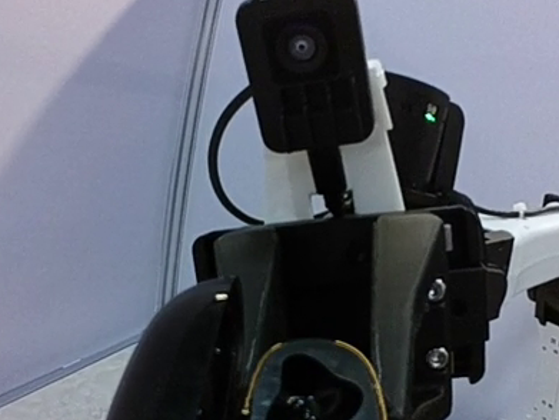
Input: Could you estimate how far the spot at [502, 175] is from the camera (cm)?
Output: 75.9 centimetres.
Input: How far does the spot at [16, 69] lie from the point of view of this shot (cm)?
Output: 58.5 centimetres.
Input: What's the range from the camera to the spot at [279, 170] (cm)?
Output: 16.4 centimetres.
Input: Guess how far the spot at [49, 313] is from the lens. (Unit: cm)
Output: 72.9 centimetres.
